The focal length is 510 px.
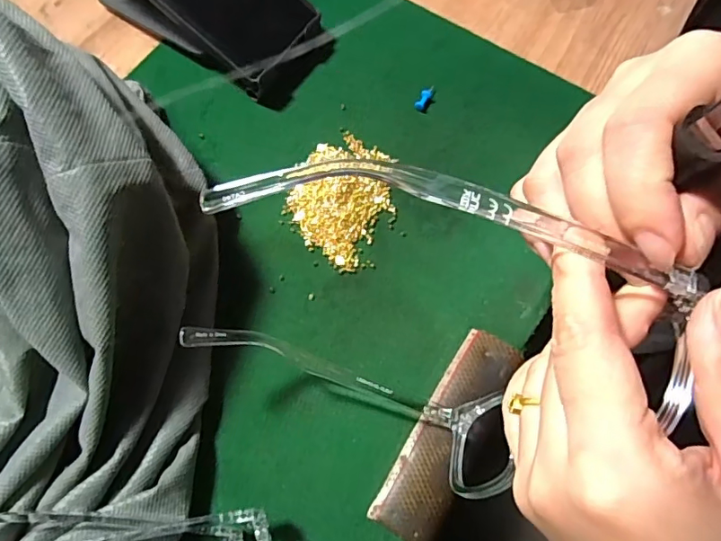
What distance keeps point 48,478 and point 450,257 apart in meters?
0.237

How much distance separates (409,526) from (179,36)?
1.083ft

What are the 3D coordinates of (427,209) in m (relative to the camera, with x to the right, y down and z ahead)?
(0.043, -0.039, 0.326)

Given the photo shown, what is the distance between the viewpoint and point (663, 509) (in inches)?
4.61

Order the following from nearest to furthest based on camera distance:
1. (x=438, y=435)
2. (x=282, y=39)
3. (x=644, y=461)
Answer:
(x=644, y=461) < (x=438, y=435) < (x=282, y=39)

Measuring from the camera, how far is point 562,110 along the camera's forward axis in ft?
1.171

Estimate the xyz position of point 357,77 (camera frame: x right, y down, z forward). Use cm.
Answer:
(-0.2, -13.6, 36.0)

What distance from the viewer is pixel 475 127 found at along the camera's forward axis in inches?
13.96

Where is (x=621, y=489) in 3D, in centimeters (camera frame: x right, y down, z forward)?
(6.1, 5.1, 11.9)

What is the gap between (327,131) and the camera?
341 mm

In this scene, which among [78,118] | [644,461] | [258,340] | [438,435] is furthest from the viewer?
[438,435]

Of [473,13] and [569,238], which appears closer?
[569,238]

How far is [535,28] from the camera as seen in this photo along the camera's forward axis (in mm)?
386

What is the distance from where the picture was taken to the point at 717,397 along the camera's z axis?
13.5cm

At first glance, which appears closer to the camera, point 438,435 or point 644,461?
point 644,461

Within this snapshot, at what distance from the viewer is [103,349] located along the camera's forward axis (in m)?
0.209

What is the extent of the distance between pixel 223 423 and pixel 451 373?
129 mm

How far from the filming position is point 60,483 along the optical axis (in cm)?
21.7

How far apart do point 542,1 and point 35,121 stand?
1.203 ft

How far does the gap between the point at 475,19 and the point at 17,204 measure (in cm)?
33.1

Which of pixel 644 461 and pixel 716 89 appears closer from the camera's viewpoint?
pixel 644 461

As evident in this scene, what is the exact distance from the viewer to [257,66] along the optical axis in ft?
1.075

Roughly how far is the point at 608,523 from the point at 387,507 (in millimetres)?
155
